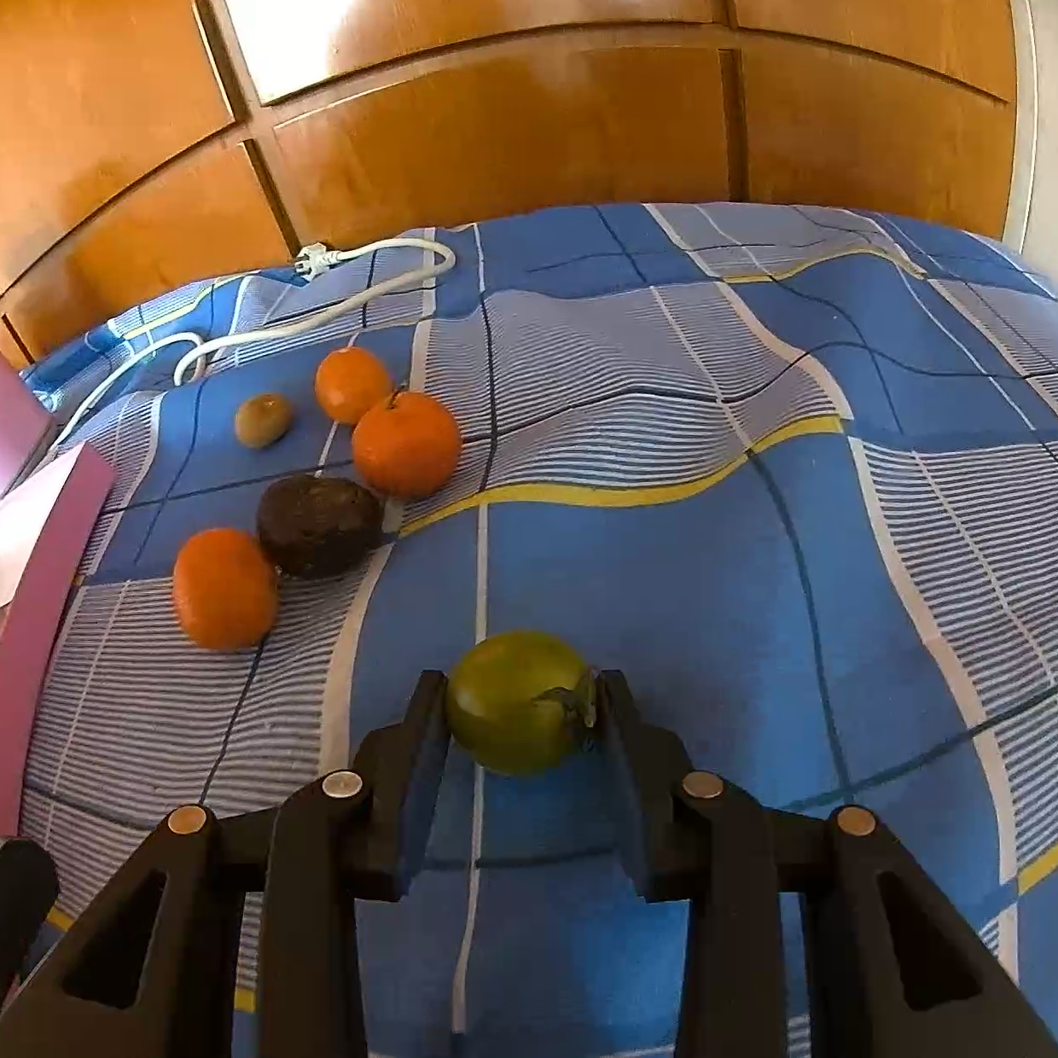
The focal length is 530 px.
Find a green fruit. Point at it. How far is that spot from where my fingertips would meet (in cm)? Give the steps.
Where the fingertips would meet: at (524, 688), depth ≈ 12.9 cm
Green fruit: at (515, 700), depth ≈ 10.1 cm
Ahead = object depth - fingertip depth = 10.1 - 12.9 = -2.8 cm
Right of the fingertips ≈ -0.2 cm
Down from the fingertips ≈ -0.5 cm
Distance = √(ahead² + right² + down²) = √((-2.8)² + (-0.2)² + (-0.5)²) = 2.9 cm
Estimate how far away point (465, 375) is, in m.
0.232
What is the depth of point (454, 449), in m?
0.180
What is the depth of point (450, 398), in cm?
22.4
